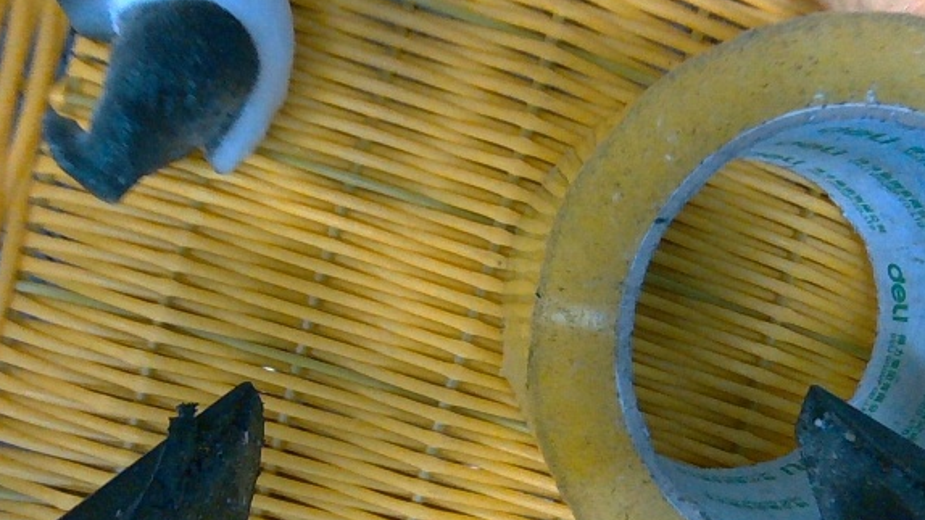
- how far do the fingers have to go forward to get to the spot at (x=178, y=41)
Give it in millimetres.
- About 36 mm.
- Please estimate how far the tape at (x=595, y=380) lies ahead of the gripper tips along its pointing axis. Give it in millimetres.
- Around 5 mm forward.
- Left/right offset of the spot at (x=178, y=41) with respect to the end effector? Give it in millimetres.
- Best guess: 59 mm left.
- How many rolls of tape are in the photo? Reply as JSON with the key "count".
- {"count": 1}
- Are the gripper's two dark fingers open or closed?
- The gripper's fingers are open, with a gap between them.
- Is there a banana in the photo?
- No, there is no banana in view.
